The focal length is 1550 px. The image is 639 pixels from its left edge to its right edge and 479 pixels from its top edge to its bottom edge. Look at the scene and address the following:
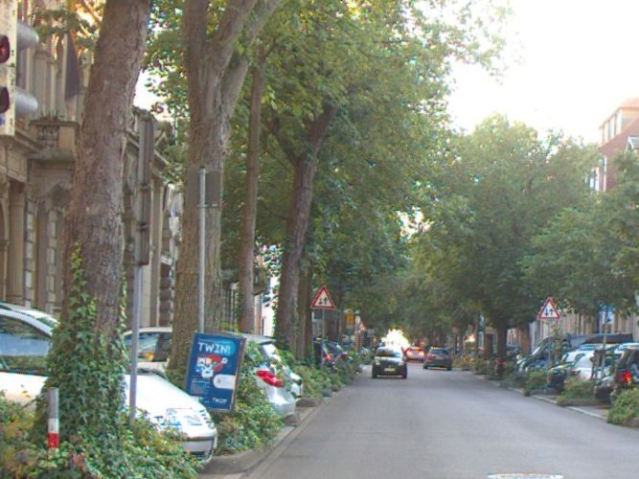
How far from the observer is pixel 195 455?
1399cm

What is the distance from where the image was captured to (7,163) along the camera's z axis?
3223 cm

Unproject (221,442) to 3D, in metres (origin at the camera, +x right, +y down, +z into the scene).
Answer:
(-1.01, 1.99, 16.01)

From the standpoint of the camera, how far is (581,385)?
42559 mm

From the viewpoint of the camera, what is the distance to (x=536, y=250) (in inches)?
2560

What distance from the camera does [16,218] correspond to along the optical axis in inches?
1334

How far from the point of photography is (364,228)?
50036mm

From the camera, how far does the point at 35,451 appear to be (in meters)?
11.4

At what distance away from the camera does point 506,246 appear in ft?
215

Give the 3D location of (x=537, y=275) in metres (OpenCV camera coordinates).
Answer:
(7.59, 1.18, 53.51)

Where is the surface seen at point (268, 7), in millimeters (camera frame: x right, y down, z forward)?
(-640, -2847, 20358)

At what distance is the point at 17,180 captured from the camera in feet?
109

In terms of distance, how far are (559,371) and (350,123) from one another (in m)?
14.2

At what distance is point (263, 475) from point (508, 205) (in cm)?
4948

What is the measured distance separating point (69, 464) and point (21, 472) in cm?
35
